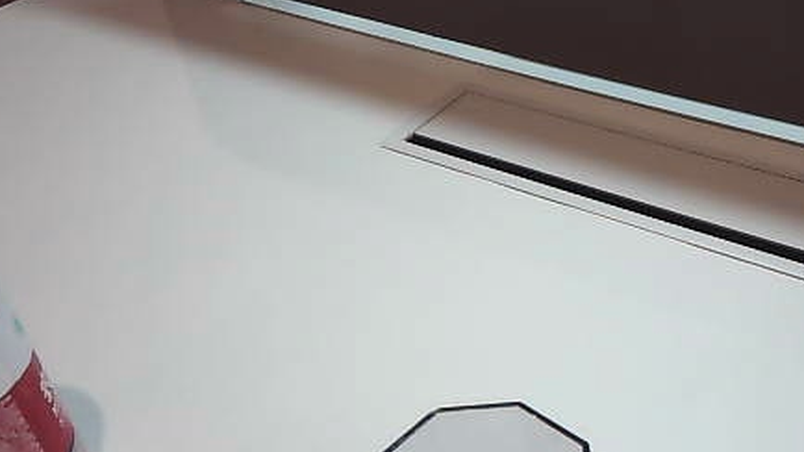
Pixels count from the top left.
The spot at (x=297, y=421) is zero millimetres above the work surface.
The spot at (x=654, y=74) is thirty-five millimetres above the work surface.
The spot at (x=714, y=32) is eighty millimetres above the work surface.
